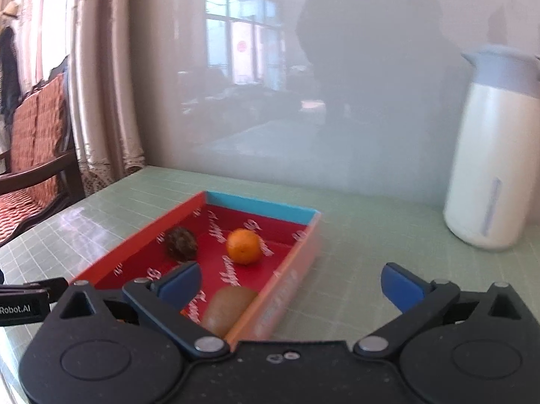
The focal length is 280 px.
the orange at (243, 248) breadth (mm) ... 37
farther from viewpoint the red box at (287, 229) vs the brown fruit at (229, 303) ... red box
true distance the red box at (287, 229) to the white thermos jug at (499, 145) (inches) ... 11
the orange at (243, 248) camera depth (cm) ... 29
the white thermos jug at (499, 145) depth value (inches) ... 10
